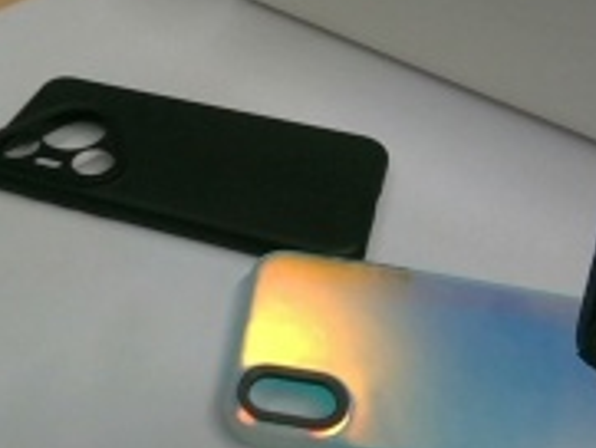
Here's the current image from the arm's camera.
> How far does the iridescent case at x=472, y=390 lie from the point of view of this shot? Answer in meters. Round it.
0.23 m.
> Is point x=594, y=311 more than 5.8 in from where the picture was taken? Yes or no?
No.
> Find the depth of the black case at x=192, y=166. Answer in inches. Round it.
12 in.
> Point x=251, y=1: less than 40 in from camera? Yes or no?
Yes.
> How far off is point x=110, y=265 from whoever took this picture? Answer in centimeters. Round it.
26 cm.
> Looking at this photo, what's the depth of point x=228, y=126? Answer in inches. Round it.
12 in.
